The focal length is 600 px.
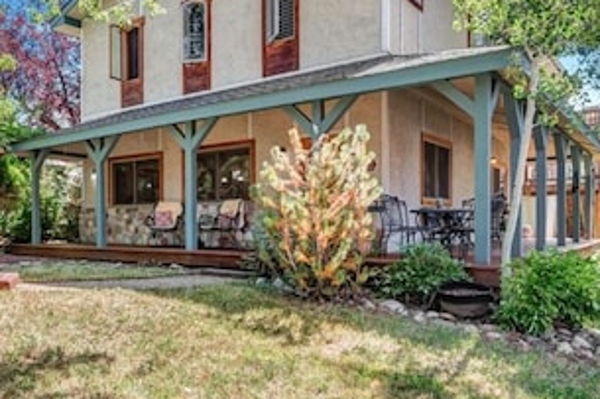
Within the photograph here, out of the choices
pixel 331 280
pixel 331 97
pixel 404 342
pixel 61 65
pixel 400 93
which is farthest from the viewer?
pixel 61 65

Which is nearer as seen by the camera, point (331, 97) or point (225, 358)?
point (225, 358)

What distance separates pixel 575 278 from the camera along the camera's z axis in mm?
6636

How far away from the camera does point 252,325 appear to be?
5.44 metres

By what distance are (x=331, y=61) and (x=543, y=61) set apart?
11.9 ft

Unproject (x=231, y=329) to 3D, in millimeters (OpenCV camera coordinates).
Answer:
(-623, 1155, 5249)

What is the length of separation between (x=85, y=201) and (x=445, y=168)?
7791mm

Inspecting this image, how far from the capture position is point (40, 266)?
29.4 feet

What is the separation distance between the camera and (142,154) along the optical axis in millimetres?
12371

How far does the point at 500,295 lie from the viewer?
687cm

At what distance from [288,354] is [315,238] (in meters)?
2.05

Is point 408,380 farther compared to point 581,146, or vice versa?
point 581,146

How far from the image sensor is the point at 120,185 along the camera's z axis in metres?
12.8

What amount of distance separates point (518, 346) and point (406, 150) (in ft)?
16.6

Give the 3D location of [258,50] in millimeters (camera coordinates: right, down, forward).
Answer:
(-820, -2717, 11178)

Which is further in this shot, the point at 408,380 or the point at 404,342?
the point at 404,342

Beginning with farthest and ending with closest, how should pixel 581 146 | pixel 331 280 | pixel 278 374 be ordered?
1. pixel 581 146
2. pixel 331 280
3. pixel 278 374

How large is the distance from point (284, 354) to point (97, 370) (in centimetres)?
150

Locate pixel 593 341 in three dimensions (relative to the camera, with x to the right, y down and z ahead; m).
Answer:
(2.66, 1.36, 6.31)

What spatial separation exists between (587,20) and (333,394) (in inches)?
186

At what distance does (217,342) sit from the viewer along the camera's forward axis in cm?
480

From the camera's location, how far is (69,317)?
16.7 feet

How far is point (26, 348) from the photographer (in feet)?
13.7
